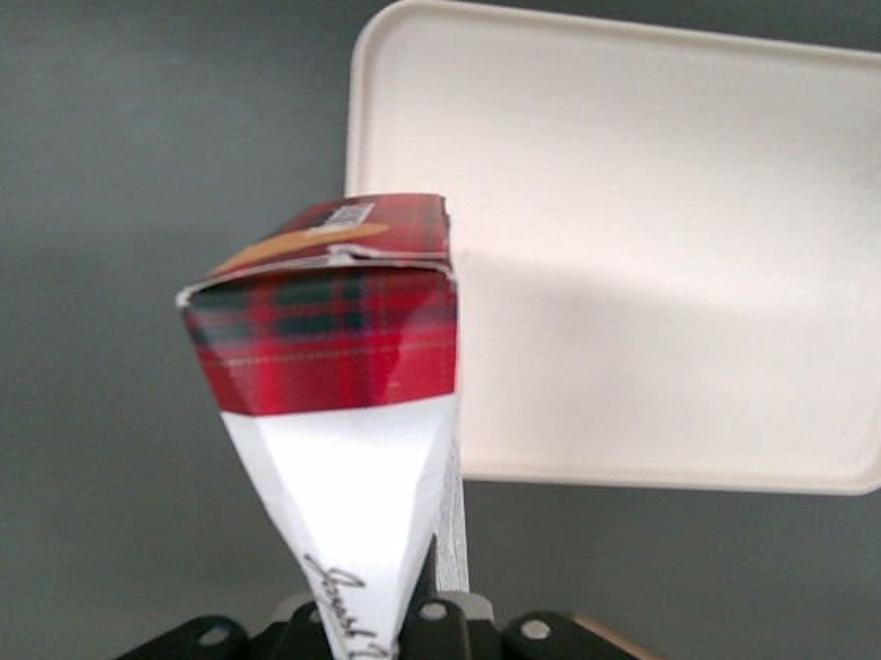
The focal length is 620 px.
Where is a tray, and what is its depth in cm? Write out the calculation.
Position in the image: (696, 216)
Edges: (634, 484), (653, 27)
Apparent size = sqrt((653 - 634)**2 + (484 - 27)**2) = 457 px
Physical size ~ 27.0 cm
Depth = focal length * physical size / apparent size = 620 * 27.0 / 457 = 36.6 cm
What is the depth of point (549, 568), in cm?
42.0
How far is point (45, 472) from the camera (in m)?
0.376
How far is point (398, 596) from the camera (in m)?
0.102
